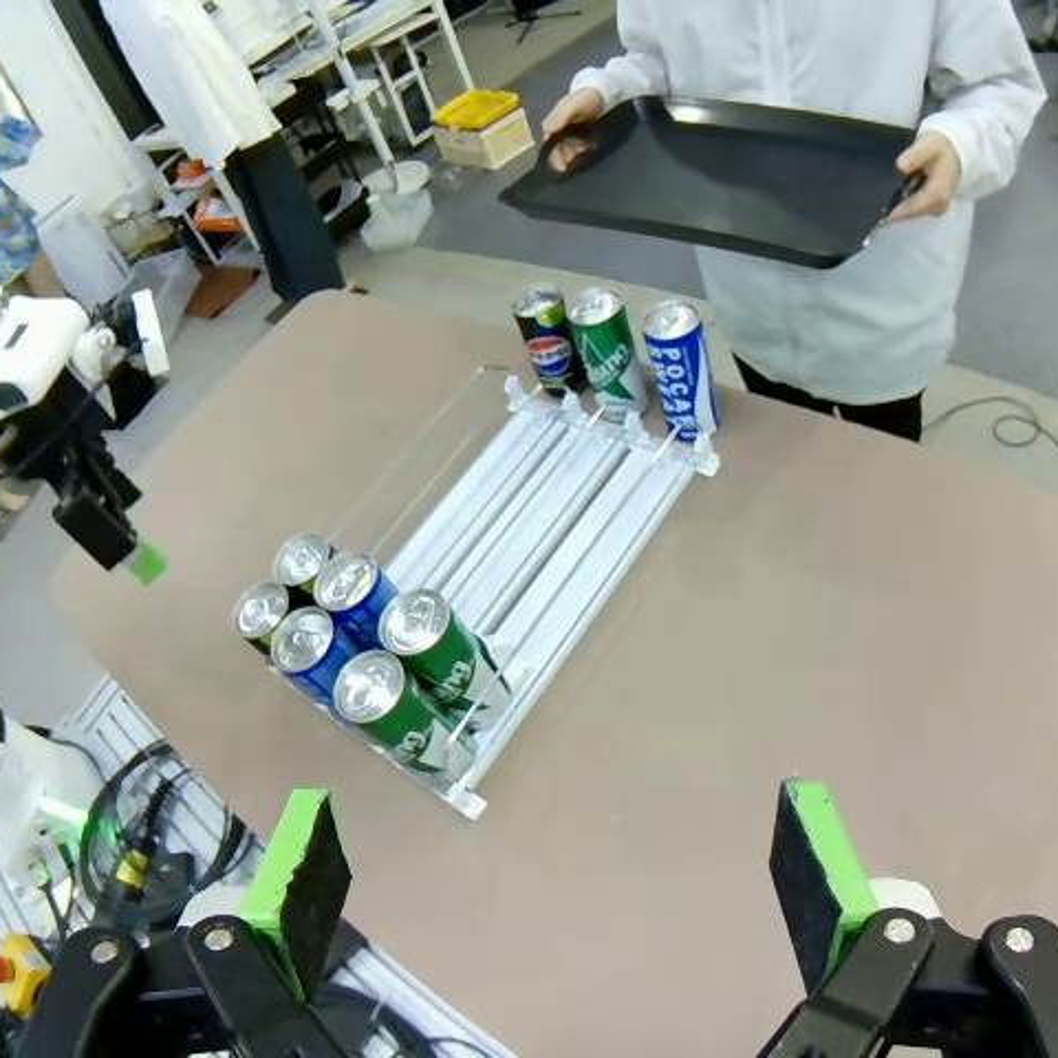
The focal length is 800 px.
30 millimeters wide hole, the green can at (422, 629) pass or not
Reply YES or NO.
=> NO.
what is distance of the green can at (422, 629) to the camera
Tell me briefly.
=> The depth is 520 millimeters.
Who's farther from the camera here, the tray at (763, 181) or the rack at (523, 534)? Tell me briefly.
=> It would be the rack.
